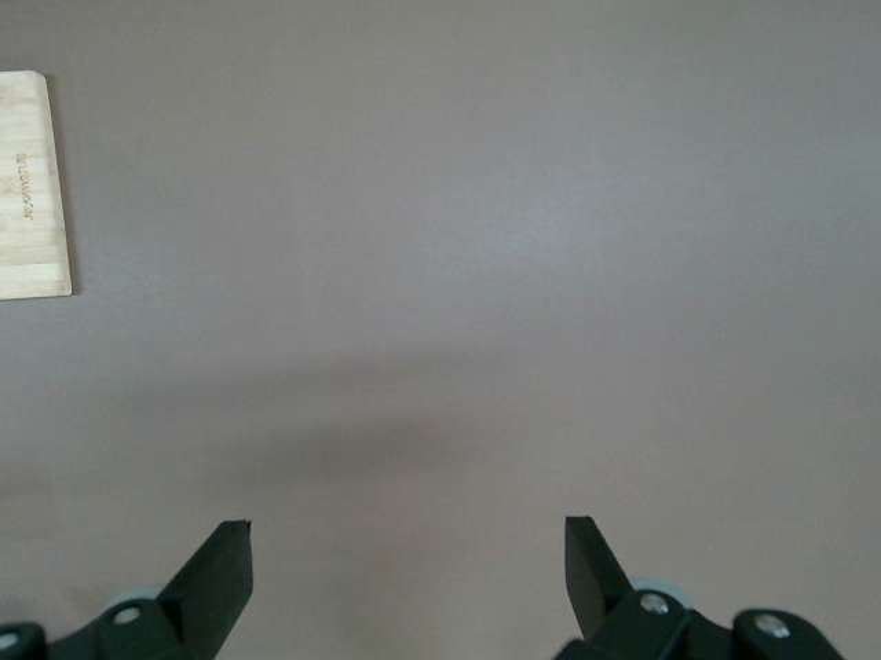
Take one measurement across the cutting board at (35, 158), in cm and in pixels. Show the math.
Actual size ~ 23.8 cm
Endpoints: (35, 72), (35, 296)
Size in the image = 296 - 72 = 224 px
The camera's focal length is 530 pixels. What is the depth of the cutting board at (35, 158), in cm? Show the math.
Depth = focal length * actual size / size in the image = 530 * 23.8 / 224 = 56.3 cm
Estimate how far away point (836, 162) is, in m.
0.560
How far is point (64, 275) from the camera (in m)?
0.579
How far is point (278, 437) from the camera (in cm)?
60.0
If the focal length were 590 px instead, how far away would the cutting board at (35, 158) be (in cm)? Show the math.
Depth = focal length * actual size / size in the image = 590 * 23.8 / 224 = 62.7 cm
